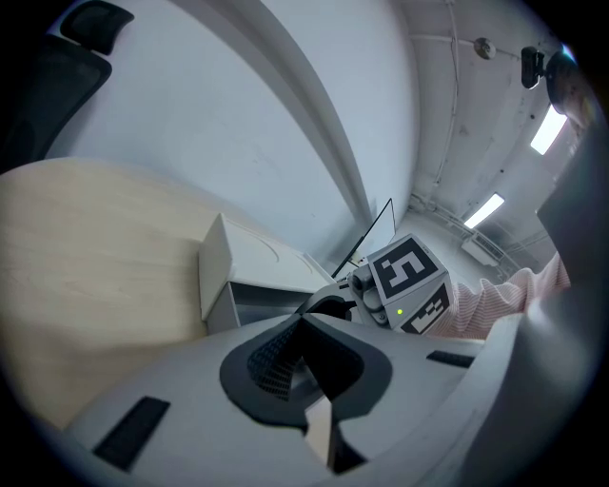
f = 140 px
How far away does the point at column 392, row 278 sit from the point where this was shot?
11.9 cm

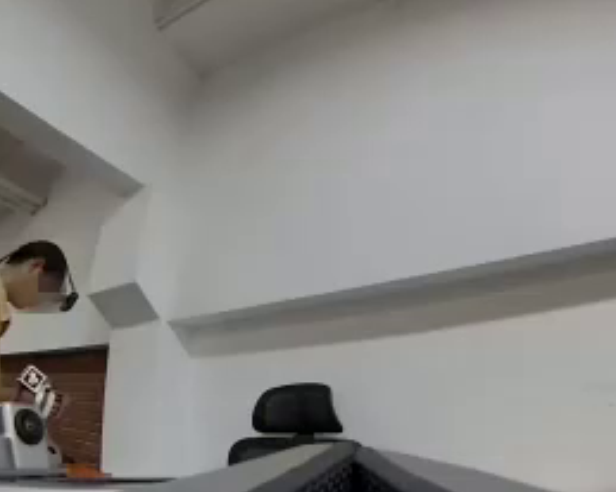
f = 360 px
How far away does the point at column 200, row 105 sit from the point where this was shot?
204.8 cm

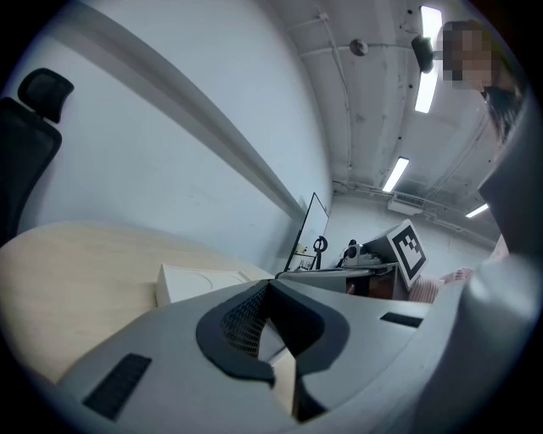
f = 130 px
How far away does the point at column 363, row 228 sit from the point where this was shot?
334.4 cm

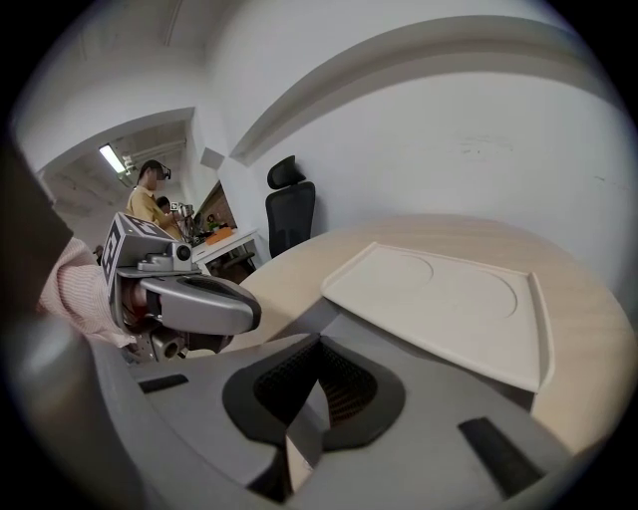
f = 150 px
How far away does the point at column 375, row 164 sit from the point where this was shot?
62.5 cm

